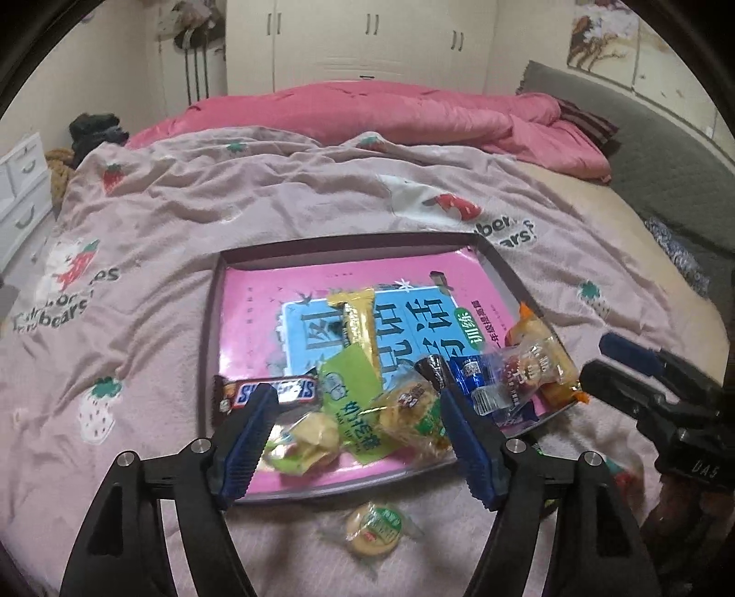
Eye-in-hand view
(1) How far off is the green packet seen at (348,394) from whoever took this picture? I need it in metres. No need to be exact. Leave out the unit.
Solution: 0.18
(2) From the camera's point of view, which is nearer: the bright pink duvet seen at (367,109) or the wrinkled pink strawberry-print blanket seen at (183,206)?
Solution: wrinkled pink strawberry-print blanket
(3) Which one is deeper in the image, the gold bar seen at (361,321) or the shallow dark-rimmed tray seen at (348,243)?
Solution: shallow dark-rimmed tray
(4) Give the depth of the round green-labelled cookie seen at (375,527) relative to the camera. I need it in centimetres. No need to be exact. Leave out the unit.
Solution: 13
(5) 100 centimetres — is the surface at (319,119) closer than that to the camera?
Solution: yes
